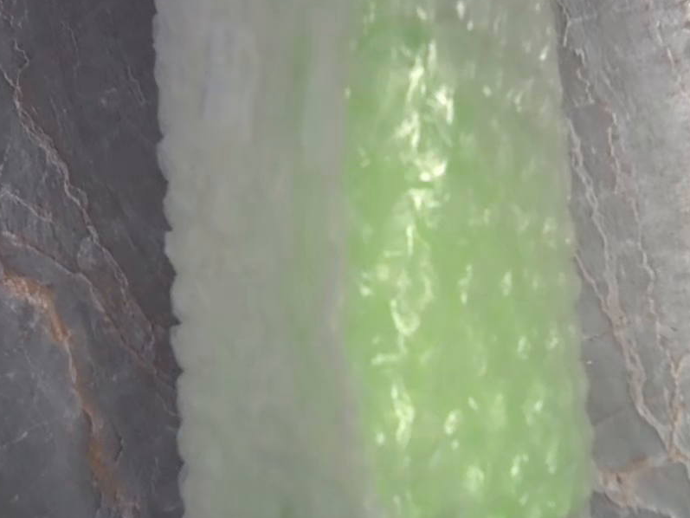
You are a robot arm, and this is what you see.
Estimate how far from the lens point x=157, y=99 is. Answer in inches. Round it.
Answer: 8in.
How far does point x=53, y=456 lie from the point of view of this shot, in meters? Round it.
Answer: 0.20m.
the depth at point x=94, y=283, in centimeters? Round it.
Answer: 20cm.
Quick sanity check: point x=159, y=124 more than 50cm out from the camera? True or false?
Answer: False.
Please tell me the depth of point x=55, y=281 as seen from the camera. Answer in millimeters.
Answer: 204mm.
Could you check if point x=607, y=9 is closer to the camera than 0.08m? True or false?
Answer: False.
